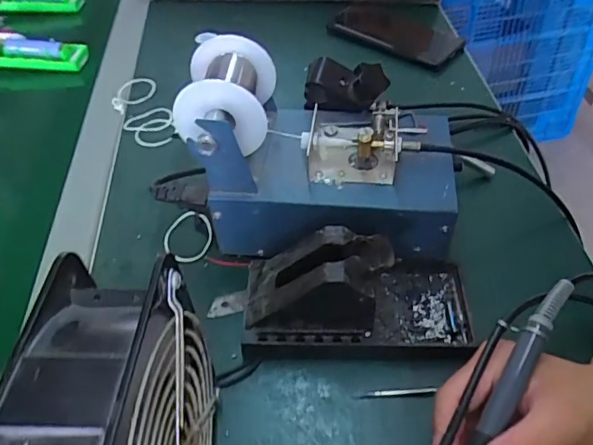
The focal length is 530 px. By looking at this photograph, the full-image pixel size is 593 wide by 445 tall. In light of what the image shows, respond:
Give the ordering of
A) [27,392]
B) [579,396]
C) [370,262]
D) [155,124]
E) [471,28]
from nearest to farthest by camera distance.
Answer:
[27,392]
[579,396]
[370,262]
[155,124]
[471,28]

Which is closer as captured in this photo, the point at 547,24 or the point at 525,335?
the point at 525,335

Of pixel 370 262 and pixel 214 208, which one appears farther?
pixel 214 208

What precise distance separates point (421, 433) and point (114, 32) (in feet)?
2.46

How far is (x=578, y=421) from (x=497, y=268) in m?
0.26

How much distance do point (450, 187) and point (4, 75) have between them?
601 mm

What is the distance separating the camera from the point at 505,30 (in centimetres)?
142.2

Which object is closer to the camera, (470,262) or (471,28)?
(470,262)

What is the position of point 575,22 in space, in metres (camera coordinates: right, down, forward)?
(0.791, -0.567, 1.472)

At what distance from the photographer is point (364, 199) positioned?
1.247 ft

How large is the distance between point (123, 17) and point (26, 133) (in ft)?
1.47

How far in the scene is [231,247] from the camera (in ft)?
1.40

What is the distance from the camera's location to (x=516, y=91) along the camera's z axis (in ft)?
5.00

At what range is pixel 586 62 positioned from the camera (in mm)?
1546

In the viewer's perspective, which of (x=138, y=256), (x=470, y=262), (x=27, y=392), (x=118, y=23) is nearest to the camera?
(x=27, y=392)

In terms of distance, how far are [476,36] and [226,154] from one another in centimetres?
124.1

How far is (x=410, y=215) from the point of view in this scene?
0.37 metres

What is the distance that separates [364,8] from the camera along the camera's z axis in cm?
75.3

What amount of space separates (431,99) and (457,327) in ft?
0.92

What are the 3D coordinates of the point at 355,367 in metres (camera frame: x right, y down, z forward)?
(0.041, 0.102, 0.371)

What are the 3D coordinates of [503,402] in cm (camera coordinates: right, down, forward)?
(10.8, 9.4, 27.1)

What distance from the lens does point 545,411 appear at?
26.3cm

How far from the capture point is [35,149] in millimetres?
1151
